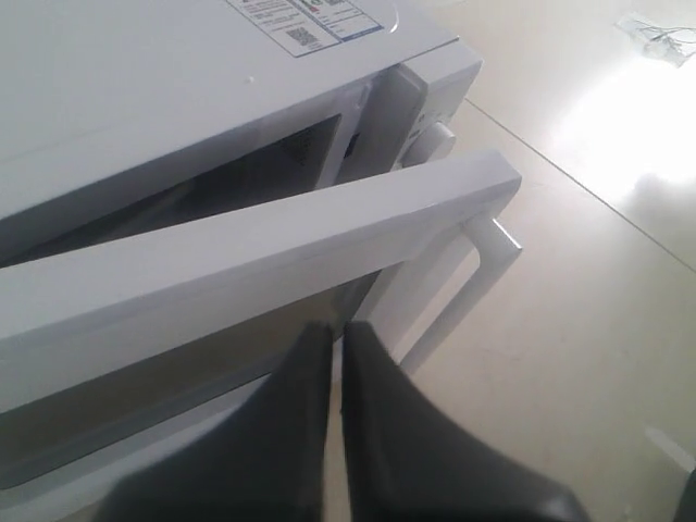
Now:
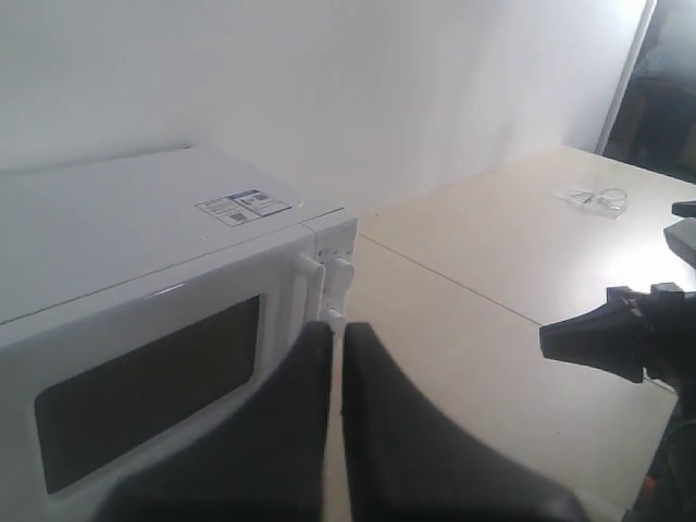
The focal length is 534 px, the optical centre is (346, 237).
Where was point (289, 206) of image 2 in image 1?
[379, 24]
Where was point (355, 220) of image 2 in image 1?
[475, 66]
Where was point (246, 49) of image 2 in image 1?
out of view
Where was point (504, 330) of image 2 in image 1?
[567, 208]
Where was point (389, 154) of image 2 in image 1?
out of view
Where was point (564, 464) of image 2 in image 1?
[635, 396]
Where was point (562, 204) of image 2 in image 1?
[628, 40]
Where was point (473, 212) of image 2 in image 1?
[530, 35]
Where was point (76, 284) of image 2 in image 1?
[18, 166]
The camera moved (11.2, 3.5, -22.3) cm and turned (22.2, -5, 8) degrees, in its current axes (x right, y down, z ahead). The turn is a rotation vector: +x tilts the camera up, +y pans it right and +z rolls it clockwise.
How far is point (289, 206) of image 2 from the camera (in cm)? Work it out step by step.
Same point in image 1: (379, 24)
Lens distortion: small
Corrected for the turn = (379, 24) rotated by (-22.2, 5, -8) degrees = (408, 235)
Parallax in x = 408 - 289 = 119 px
Pixels from centre = 408 - 346 = 62 px
Depth = (focal length × move right - pixels from centre × move ahead) / parallax = (534 × 11.2 - 62 × (-22.3)) / 119 = (5980.8 - (-1382.6)) / 119 = 7363.4 / 119 = 61.9 cm
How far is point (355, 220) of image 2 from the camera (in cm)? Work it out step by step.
Same point in image 1: (475, 66)
Lens distortion: small
Corrected for the turn = (475, 66) rotated by (-22.2, 5, -8) degrees = (507, 258)
Parallax in x = 507 - 355 = 152 px
Pixels from centre = 507 - 346 = 161 px
Depth = (focal length × move right - pixels from centre × move ahead) / parallax = (534 × 11.2 - 161 × (-22.3)) / 152 = (5980.8 - (-3590.3)) / 152 = 9571.1 / 152 = 63.0 cm
